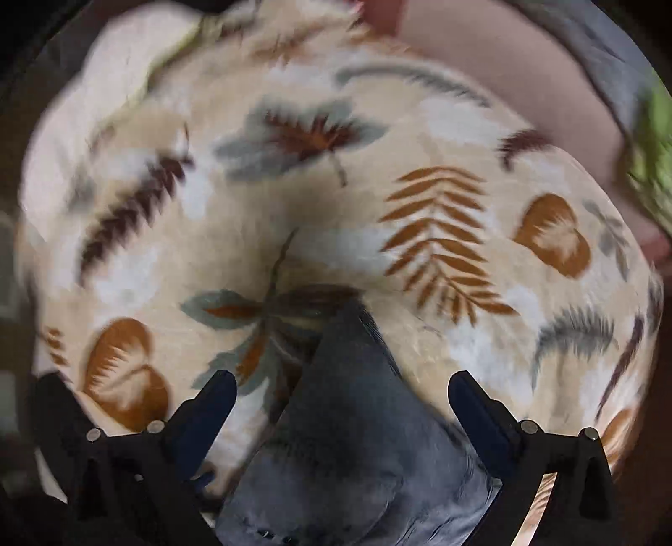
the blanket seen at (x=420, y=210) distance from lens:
21 centimeters
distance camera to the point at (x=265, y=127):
21 centimeters
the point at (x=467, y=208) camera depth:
22 centimeters
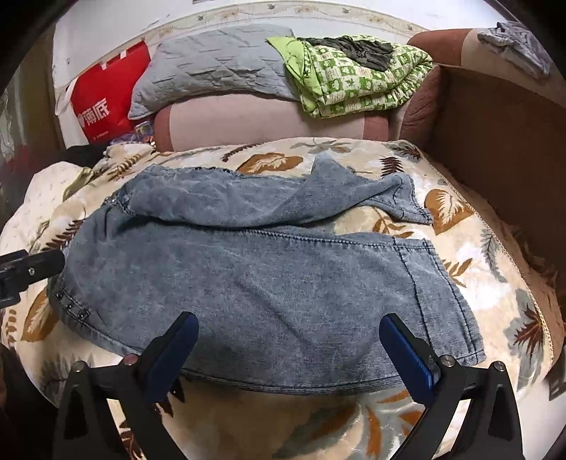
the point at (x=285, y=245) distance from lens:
25 centimeters
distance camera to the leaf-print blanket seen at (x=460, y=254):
24 centimeters
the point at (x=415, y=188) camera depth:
36 centimeters
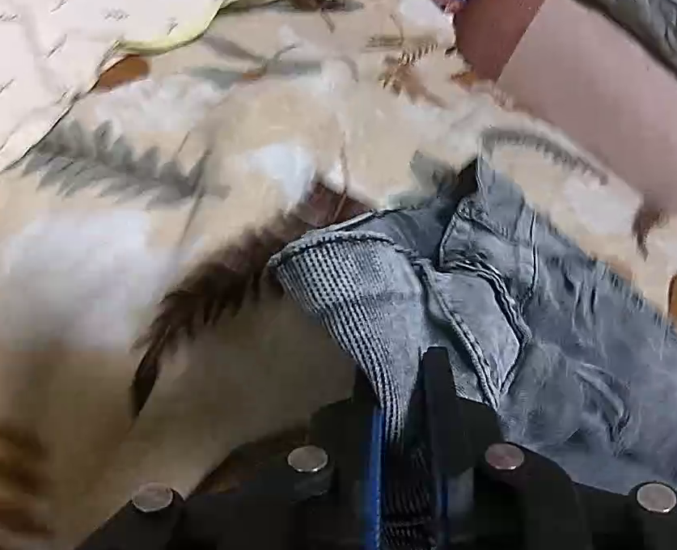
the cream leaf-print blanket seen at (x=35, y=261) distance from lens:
22 centimeters
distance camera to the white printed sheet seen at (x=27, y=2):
27 centimeters
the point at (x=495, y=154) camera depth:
47 centimeters
